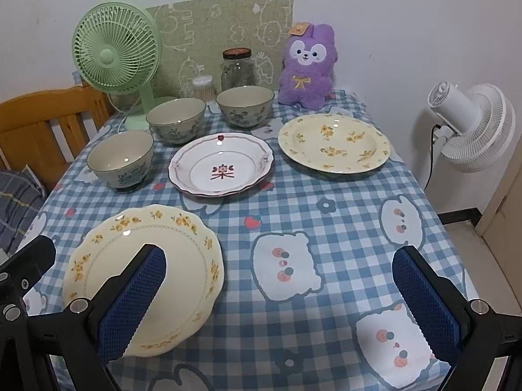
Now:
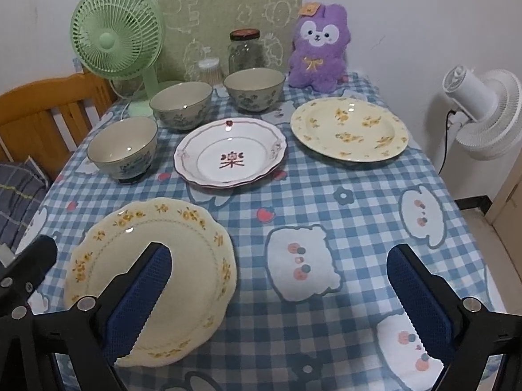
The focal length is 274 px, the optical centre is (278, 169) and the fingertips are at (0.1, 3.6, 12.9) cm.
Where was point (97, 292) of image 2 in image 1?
[91, 293]
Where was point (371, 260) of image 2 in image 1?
[351, 263]
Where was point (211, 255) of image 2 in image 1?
[201, 257]
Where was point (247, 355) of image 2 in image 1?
[233, 350]
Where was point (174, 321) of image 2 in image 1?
[165, 317]
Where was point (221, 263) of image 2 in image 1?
[209, 265]
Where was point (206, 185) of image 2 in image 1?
[198, 194]
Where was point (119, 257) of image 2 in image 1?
[115, 259]
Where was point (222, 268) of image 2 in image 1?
[210, 269]
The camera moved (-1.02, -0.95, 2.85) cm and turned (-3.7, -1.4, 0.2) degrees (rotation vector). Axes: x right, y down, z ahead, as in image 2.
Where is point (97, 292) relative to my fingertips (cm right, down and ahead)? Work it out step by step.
Match in image 1: (91, 293)
Lens distortion: too large to triangulate
Estimated depth ≈ 24.6 cm
Right of the camera ≈ -21.4 cm
Down from the camera ≈ 14.5 cm
Offset = (right, down, depth) - fingertips = (-21.4, 14.5, 24.6) - (0.1, 3.6, 12.9) = (-21.5, 10.9, 11.7) cm
Is that point where the fingertips would close? no
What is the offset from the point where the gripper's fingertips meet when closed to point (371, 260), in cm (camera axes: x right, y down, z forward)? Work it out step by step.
Match in image 1: (351, 263)
Lens distortion: large, but it mostly cancels out here
Corrected for the turn = (351, 263) rotated by (3.7, 1.4, -0.2) degrees = (357, 244)
Parallax in y = 244 - 260 = -16 px
Pixels from centre = 244 - 169 = 75 px
Depth = (focal length · move down - pixels from centre · move ahead) / parallax = (274 · (-0.95) - 75 · 2.85) / (-16) = (-260.3 - 213.75) / (-16) = -474.05 / (-16) = 29.6 cm
Right of the camera ≈ 10.9 cm
Down from the camera ≈ 10.6 cm
Offset = (right, down, depth) - fingertips = (10.9, 10.6, 29.6) - (0.1, 3.6, 12.9) = (10.8, 7.0, 16.7) cm
Is that point where the fingertips would close? no
